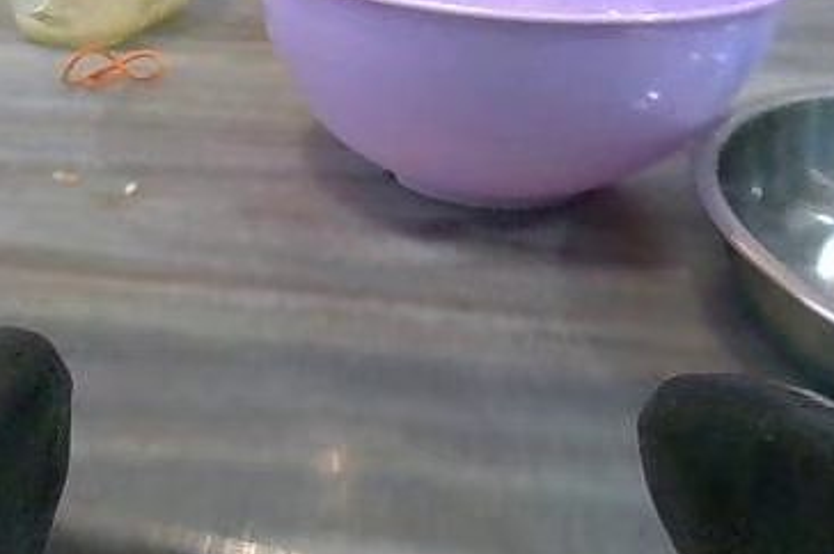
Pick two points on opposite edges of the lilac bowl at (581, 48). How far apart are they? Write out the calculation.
Real size ≈ 11.9 cm
Opposite edges: (276, 48), (766, 48)
Size in pixels = 766 - 276 = 490 px
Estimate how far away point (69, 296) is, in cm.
21.5
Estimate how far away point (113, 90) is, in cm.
31.9
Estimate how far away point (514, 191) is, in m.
0.240
